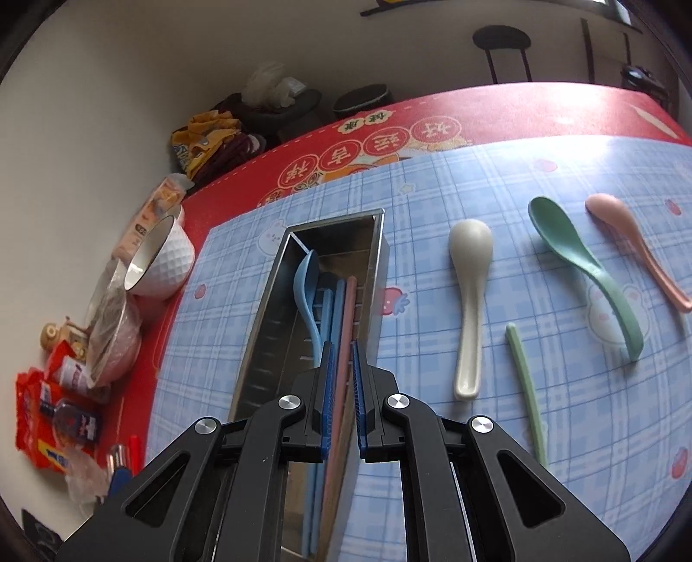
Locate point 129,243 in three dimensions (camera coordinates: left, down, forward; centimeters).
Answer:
(52.4, -10.9, 50.5)

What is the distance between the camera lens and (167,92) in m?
0.681

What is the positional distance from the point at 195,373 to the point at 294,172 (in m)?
0.322

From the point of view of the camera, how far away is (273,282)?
0.703ft

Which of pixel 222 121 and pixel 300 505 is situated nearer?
pixel 300 505

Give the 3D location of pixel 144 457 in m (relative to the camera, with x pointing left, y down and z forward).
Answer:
(0.266, 0.230, 0.231)

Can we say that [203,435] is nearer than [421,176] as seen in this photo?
Yes

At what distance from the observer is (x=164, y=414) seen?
254mm

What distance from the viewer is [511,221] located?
0.619 feet

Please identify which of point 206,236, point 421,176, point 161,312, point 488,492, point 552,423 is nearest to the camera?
point 488,492

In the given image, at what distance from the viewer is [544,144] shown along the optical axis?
0.209 metres

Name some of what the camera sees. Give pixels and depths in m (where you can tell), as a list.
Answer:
- white spoon (469, 303): 0.168 m
- green spoon (584, 268)
- long metal tray (268, 303): 0.207 m
- green chopstick (526, 389): 0.124 m
- blue spoon (305, 285): 0.211 m
- pink spoon (624, 219)

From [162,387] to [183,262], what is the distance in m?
0.191

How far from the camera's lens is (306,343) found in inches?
8.58

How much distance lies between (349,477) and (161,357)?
0.319m

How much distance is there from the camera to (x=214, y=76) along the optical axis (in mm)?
816

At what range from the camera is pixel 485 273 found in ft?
0.557

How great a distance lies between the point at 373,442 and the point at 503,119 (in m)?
0.389
